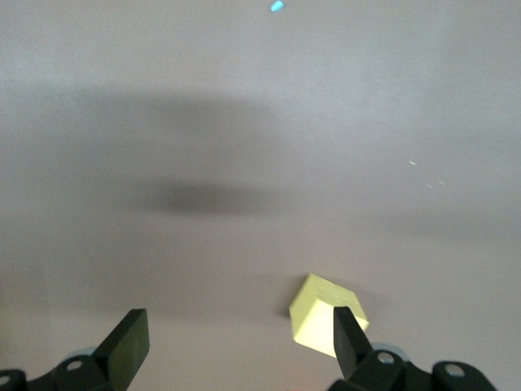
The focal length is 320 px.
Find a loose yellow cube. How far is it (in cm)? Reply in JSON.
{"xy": [318, 322], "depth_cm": 34.5}
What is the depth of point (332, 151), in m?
0.349
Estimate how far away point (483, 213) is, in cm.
36.9
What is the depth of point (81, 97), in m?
0.335
